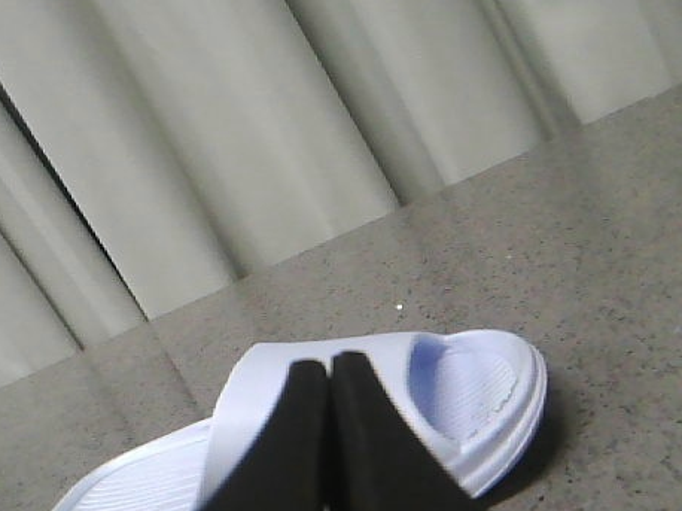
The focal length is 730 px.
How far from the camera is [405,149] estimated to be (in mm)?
646

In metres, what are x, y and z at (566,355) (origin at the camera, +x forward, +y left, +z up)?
(0.323, -0.098, -0.043)

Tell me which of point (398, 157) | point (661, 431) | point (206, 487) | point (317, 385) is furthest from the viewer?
point (398, 157)

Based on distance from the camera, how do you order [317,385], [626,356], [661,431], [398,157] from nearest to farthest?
[317,385], [661,431], [626,356], [398,157]

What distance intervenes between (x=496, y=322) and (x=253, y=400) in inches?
5.81

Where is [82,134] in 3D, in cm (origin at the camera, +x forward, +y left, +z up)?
(61.6, 22.0, 10.3)

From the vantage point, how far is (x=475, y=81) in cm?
60.8

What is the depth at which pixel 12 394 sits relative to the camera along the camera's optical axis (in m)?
0.688

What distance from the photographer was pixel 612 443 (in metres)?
0.264

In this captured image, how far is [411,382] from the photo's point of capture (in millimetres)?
287

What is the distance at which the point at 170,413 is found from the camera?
47.3 centimetres

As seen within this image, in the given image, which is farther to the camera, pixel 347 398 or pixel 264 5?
pixel 264 5

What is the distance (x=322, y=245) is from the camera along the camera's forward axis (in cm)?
65.8

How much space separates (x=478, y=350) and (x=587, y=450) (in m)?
0.064

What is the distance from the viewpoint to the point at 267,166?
0.650m

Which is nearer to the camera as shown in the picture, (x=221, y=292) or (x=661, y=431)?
(x=661, y=431)

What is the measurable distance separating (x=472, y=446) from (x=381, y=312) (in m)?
0.207

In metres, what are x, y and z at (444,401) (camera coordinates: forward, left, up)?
(0.304, -0.042, -0.060)

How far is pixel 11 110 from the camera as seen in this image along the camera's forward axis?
63.5 cm

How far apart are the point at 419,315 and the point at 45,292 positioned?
17.16 inches

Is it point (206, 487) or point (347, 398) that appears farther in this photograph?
point (206, 487)

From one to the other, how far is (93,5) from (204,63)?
104 millimetres

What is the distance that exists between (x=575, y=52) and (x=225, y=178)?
0.320 m
